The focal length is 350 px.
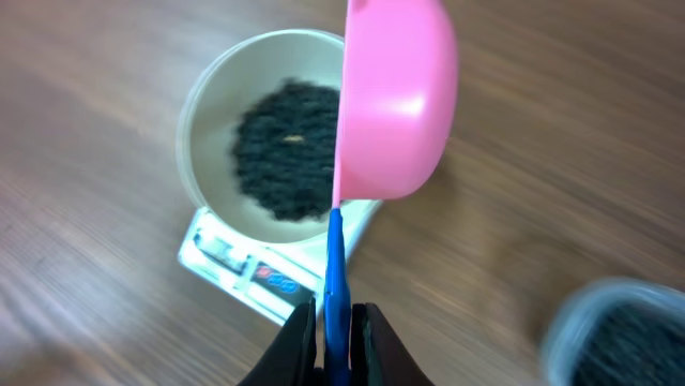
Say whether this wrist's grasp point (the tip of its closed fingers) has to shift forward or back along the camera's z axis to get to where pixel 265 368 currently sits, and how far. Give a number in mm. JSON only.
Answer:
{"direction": "back", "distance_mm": 35}

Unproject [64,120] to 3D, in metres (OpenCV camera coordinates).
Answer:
(-0.333, -0.087, 0.417)

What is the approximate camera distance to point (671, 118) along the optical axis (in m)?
0.32

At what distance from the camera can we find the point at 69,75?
0.42 meters

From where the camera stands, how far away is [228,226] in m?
0.26

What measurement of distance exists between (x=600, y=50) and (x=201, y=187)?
388 millimetres

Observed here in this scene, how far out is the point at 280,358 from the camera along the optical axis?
6.4 centimetres

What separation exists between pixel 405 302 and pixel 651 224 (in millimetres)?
232

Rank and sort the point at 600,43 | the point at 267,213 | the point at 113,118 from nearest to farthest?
the point at 267,213 → the point at 600,43 → the point at 113,118

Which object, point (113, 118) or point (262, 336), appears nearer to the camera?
point (262, 336)

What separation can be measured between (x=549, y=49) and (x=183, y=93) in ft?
1.28

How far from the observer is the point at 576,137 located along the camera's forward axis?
32.6 centimetres

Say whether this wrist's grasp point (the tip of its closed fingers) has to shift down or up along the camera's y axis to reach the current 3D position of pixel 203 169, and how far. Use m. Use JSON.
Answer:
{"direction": "up", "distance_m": 0.053}

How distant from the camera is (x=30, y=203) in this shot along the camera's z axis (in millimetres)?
411

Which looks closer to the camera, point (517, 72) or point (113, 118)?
point (517, 72)

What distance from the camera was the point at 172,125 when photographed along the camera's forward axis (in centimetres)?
39.3

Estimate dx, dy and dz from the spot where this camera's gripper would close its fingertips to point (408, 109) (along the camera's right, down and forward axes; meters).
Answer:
(0.021, -0.060, 0.011)

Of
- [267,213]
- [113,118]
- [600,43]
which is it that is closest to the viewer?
[267,213]

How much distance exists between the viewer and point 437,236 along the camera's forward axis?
1.102ft

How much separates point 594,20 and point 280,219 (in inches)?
14.03

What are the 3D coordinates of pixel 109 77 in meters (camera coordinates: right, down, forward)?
(-0.276, -0.138, 0.413)

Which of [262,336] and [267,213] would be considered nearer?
[267,213]

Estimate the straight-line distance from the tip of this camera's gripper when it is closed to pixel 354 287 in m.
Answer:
0.26

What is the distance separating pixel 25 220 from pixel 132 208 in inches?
5.64

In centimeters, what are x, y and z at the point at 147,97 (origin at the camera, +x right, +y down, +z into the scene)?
(-22.4, -11.1, 40.2)

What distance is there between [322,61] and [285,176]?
0.10 meters

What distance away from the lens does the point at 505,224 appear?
0.33m
